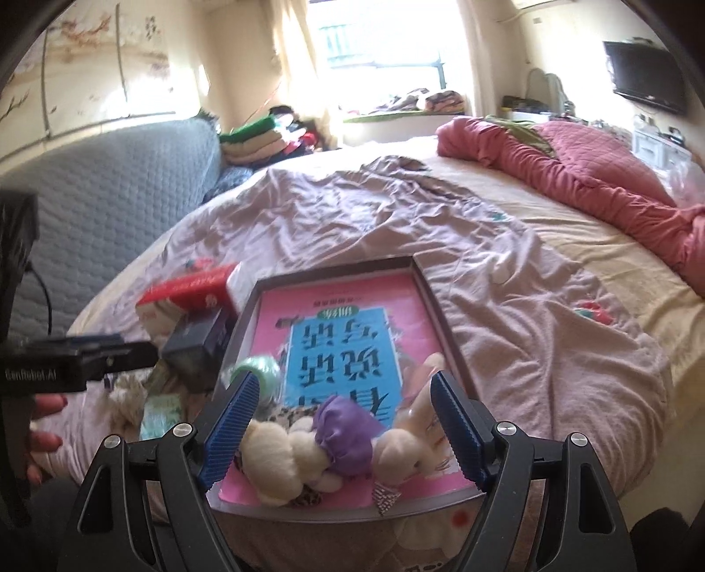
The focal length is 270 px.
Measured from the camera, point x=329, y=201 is 70.4 cm away.
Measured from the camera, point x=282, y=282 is 37.9 cm away.
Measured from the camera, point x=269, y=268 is 47.7 cm away.
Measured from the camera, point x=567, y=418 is 16.8 cm away.
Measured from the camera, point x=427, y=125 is 242.8 cm away.
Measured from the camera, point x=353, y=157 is 122.9 cm away.
